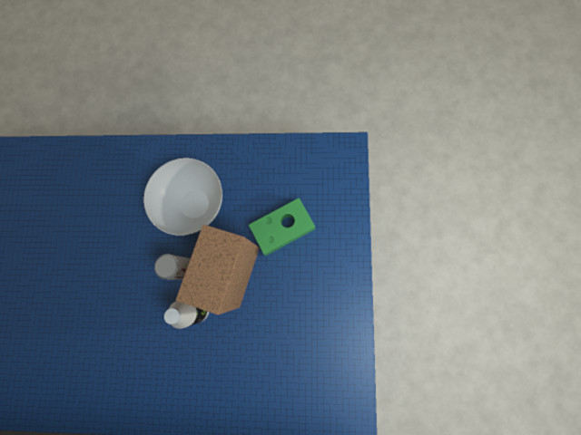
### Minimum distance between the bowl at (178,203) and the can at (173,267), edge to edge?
Approx. 0.047 metres

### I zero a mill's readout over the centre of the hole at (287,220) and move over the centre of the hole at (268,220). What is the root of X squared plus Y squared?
Approx. 0.046 metres

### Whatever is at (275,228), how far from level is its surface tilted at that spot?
Approx. 1 deg

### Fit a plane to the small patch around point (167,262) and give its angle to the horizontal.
Approx. 0 deg

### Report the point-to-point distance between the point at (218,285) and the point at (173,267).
Approx. 0.138 metres

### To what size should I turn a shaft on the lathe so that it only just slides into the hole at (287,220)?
Approx. 0.035 metres

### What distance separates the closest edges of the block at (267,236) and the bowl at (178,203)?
Approx. 0.078 metres

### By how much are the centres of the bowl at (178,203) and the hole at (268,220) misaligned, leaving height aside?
Approx. 0.203 metres

